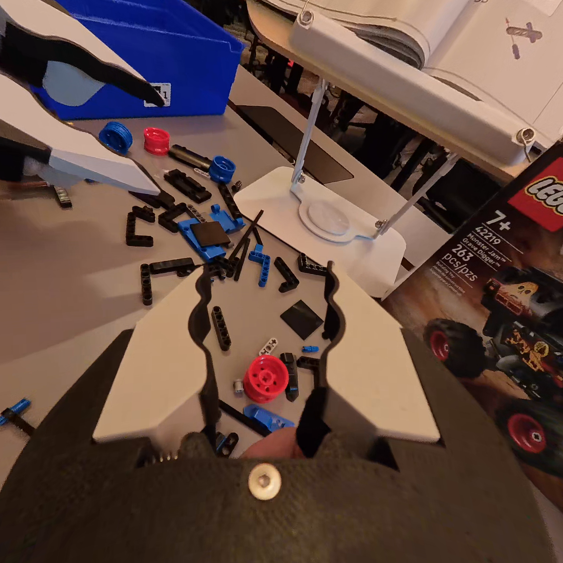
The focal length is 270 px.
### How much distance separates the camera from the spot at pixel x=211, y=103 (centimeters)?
45.7 centimeters

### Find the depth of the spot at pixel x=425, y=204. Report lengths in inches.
51.9 inches

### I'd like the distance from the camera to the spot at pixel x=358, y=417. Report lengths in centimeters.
6.4 centimeters

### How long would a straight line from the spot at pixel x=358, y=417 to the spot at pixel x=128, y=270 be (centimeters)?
23.1 centimeters

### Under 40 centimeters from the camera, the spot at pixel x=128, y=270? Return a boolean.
True

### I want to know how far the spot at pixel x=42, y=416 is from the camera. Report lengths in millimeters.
151 millimeters

